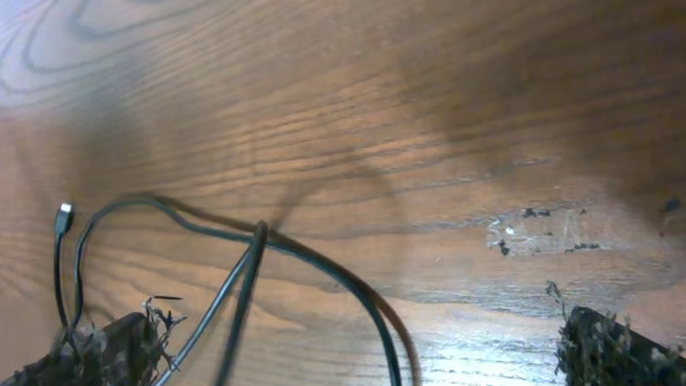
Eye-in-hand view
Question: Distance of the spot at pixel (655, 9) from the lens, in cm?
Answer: That's 13.1 centimeters.

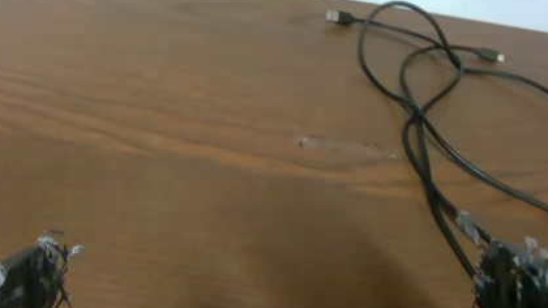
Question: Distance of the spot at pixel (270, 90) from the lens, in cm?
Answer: That's 38.2 centimeters.

